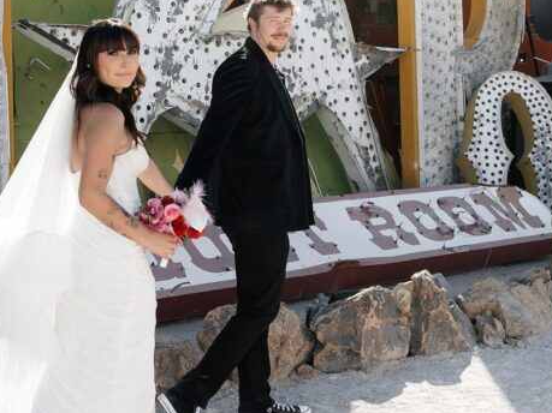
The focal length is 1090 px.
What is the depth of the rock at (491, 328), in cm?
573.0
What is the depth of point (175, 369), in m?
4.820
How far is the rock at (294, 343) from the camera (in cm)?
511.7
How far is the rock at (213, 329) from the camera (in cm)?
504.3
